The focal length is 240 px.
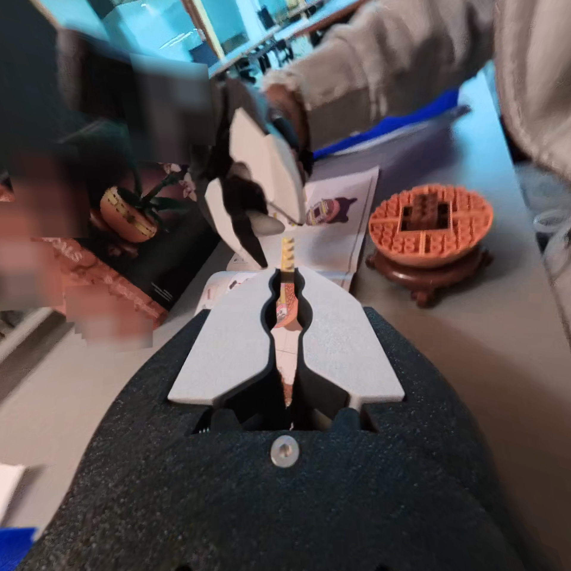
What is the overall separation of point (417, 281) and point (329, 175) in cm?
27.2

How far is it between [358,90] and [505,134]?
0.23m

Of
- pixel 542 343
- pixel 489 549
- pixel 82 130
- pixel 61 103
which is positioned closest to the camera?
pixel 489 549

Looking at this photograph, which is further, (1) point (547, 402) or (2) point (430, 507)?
(1) point (547, 402)

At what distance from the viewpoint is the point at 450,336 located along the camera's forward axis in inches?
6.85

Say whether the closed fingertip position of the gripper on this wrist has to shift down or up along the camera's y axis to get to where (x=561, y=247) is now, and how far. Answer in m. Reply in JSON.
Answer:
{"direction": "up", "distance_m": 0.020}

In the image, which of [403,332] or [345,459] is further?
[403,332]

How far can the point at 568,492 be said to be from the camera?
4.44 inches

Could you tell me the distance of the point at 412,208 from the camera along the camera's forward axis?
191 mm

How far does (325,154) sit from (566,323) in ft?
1.29

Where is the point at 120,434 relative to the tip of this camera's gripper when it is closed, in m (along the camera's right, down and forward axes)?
(-0.039, 0.044, -0.087)

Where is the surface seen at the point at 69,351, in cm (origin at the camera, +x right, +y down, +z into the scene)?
(-31.0, 9.5, 34.3)

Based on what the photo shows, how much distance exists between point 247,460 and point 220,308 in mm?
57

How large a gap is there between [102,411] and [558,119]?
1.338 feet

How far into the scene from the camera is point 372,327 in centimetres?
8.5

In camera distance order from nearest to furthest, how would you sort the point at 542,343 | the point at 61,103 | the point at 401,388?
1. the point at 401,388
2. the point at 542,343
3. the point at 61,103

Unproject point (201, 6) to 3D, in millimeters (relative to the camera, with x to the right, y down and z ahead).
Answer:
(-1154, -3815, 3278)

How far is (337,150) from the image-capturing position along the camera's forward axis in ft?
1.38

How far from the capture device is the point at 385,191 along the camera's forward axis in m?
0.31

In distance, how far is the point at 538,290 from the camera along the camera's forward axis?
17.2cm

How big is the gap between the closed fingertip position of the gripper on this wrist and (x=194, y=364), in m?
0.08

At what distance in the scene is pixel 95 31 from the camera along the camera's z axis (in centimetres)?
354.0

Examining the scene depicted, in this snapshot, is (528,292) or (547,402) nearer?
(547,402)

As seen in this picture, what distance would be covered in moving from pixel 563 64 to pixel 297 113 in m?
0.18

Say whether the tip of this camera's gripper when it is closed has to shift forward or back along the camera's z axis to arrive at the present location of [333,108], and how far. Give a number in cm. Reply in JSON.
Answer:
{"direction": "forward", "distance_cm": 9.5}

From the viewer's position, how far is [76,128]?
327mm

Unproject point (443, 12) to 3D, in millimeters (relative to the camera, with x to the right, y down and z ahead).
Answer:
(146, -253, 221)
